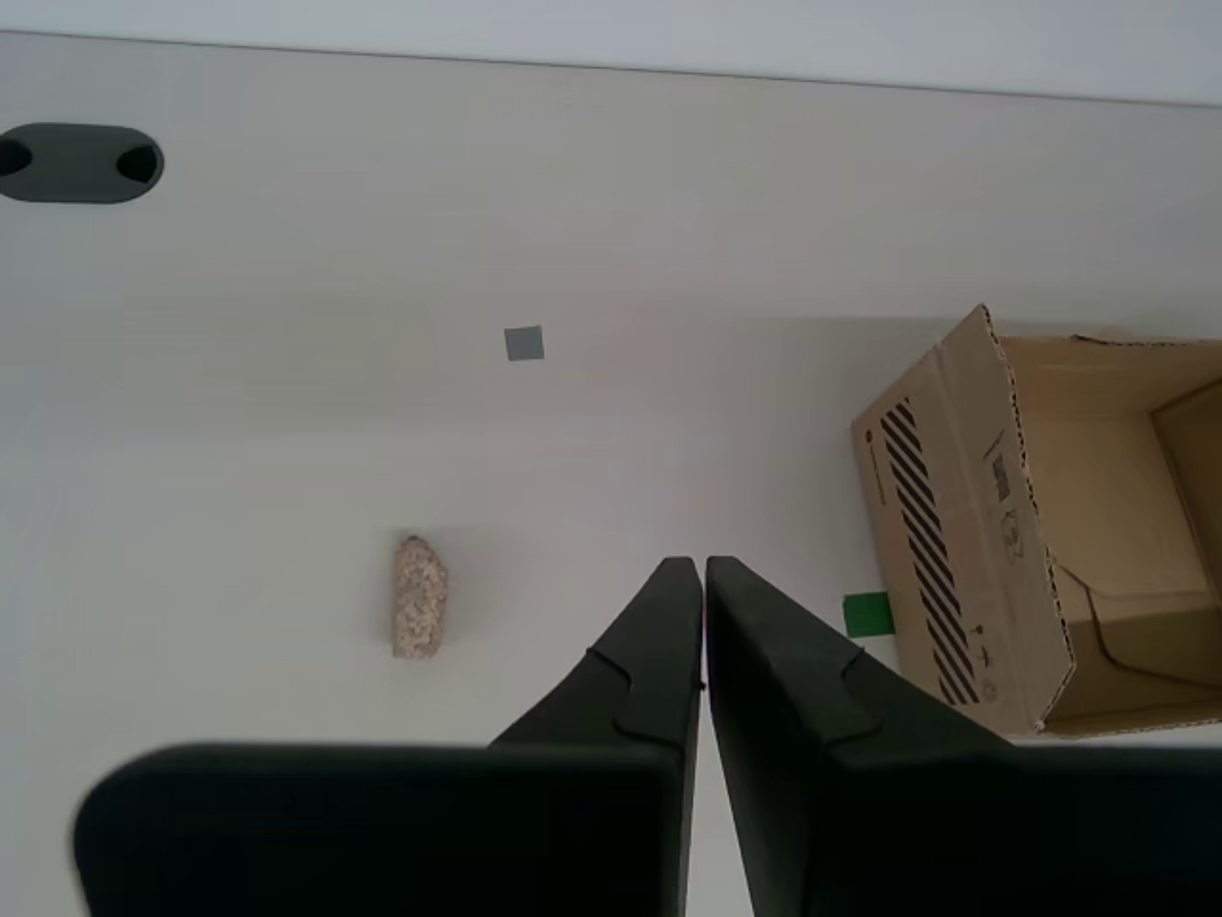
End to end, the rock near x=422, y=581 spans about 6 centimeters.
Side to side, the width of the rock near x=422, y=581 is about 3 centimeters.
Out of the rock near x=422, y=581 and the brown cardboard box near x=1110, y=511, closest to the camera is the rock.
